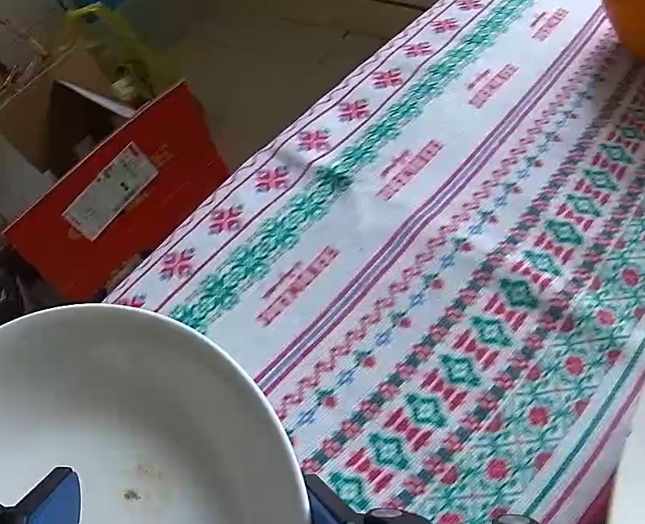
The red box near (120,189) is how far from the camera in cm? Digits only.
72
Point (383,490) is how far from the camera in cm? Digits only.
17
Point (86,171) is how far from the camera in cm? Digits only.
66
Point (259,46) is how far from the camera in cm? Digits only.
138
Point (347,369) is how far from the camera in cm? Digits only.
20
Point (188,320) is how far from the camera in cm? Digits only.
22
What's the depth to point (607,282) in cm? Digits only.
19
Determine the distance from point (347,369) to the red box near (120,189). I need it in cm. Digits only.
60
